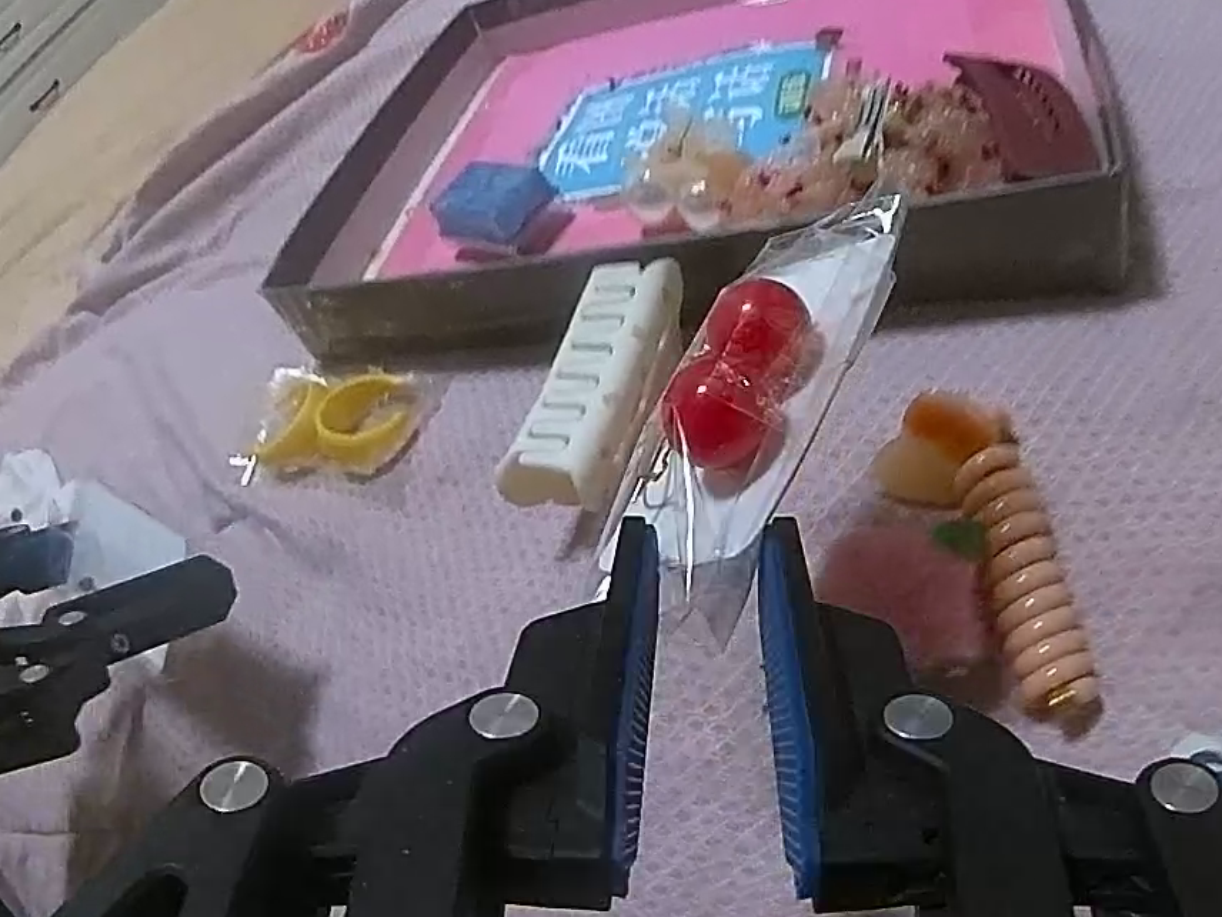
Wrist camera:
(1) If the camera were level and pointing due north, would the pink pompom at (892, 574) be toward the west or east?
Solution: East
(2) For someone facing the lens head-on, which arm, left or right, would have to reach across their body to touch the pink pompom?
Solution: Right
